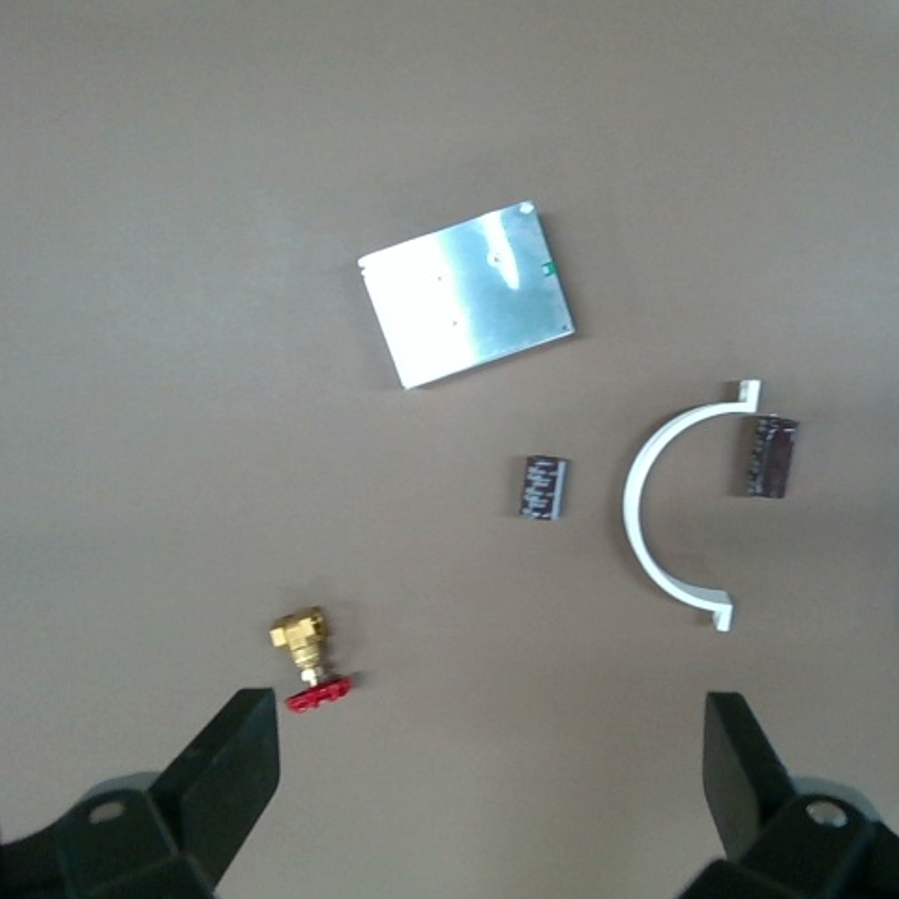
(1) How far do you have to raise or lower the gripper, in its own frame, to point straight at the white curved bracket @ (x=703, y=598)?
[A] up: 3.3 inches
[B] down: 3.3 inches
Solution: [B] down: 3.3 inches
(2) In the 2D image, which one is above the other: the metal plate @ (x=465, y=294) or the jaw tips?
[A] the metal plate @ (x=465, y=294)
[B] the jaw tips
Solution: [A] the metal plate @ (x=465, y=294)
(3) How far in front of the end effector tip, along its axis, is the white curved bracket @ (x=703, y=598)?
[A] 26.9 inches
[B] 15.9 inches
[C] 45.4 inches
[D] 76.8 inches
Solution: [B] 15.9 inches
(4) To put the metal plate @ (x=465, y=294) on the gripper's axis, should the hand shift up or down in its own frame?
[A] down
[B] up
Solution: [B] up
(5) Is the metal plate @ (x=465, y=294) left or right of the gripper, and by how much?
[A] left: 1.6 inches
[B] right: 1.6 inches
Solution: [A] left: 1.6 inches
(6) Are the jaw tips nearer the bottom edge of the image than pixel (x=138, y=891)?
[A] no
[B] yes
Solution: [A] no
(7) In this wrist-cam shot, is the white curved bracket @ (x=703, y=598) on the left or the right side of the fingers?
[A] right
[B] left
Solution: [A] right
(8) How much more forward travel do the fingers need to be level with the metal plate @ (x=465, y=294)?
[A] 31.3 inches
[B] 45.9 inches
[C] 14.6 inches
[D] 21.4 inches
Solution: [C] 14.6 inches
